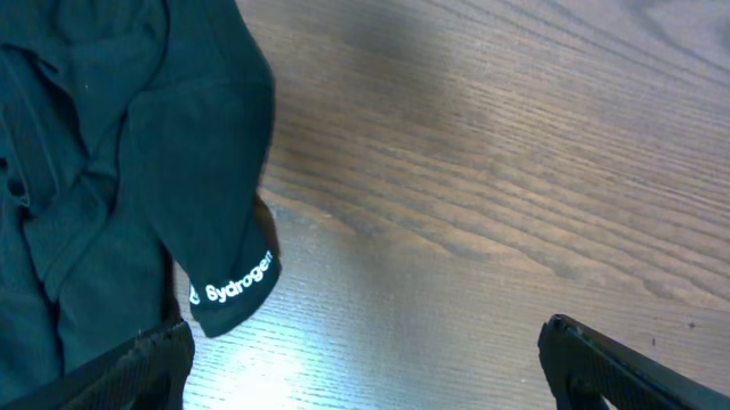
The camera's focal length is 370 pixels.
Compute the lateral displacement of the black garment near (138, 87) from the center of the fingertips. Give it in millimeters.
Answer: Left 152 millimeters
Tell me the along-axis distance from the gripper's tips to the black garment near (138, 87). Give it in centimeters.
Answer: 18.3 centimeters
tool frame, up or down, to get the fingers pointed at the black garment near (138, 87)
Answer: Up
